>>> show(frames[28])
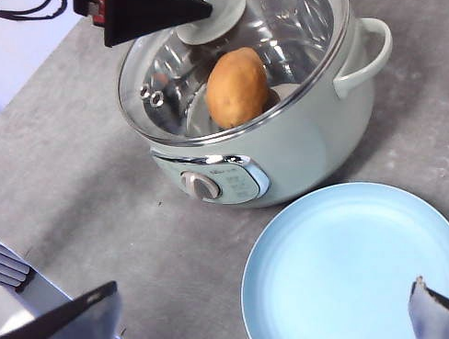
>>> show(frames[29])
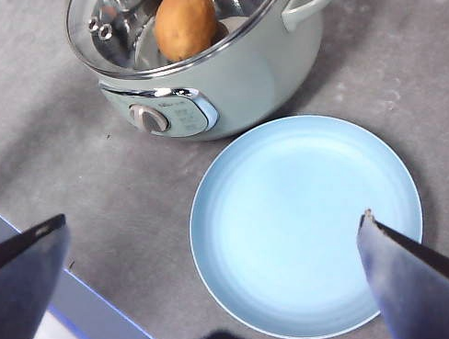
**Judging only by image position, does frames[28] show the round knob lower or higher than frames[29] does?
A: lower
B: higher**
A

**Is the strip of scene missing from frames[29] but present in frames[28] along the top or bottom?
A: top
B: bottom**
A

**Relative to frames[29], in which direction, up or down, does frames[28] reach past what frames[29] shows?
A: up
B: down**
A

